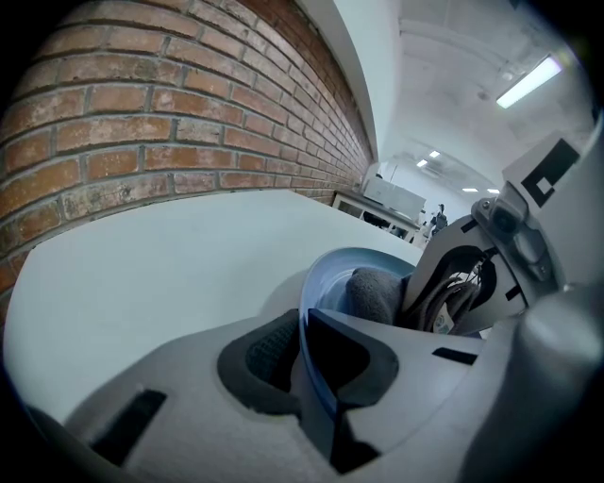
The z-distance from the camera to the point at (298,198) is 535 mm.
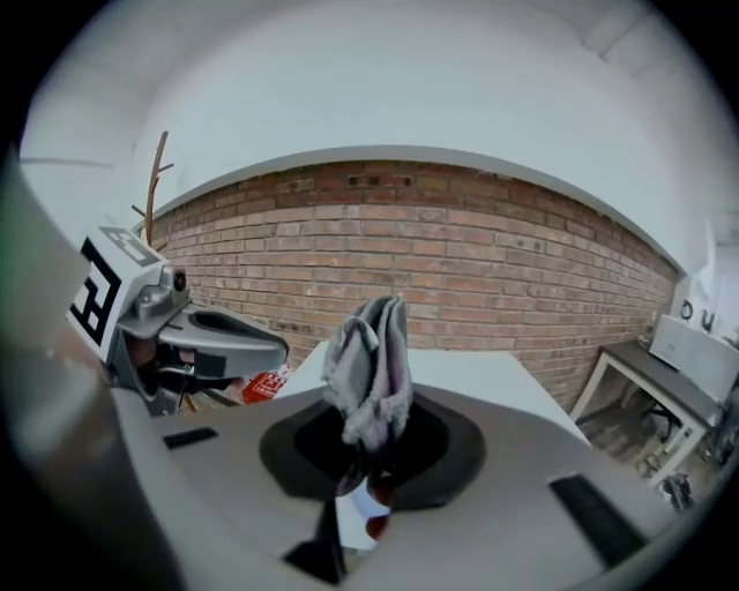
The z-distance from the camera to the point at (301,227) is 626 mm.
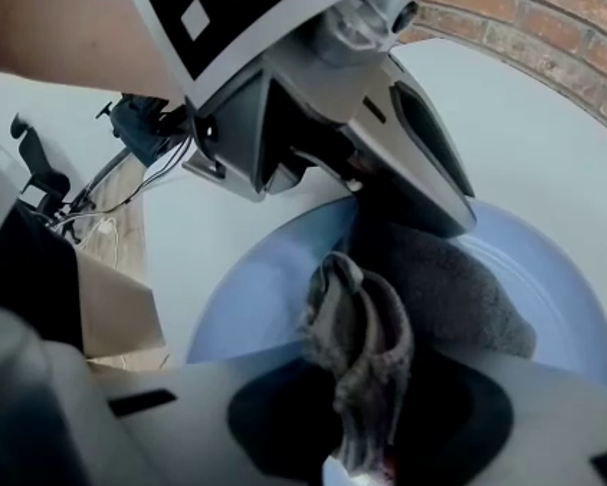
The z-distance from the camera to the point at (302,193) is 189 mm.
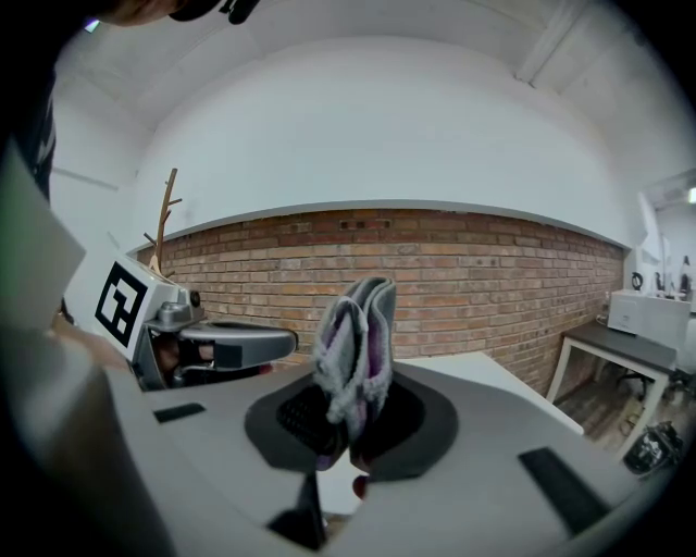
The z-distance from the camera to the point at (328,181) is 584 mm.
